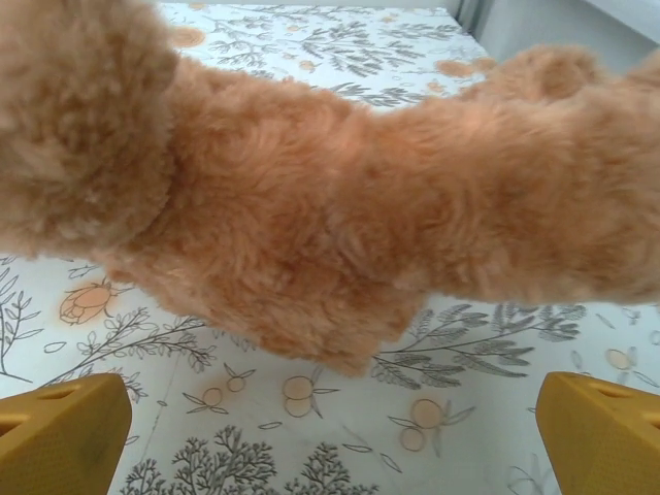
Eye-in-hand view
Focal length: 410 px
* **how much farther the spot at pixel [196, 36] is than the spot at pixel [360, 371]:** 185 millimeters.
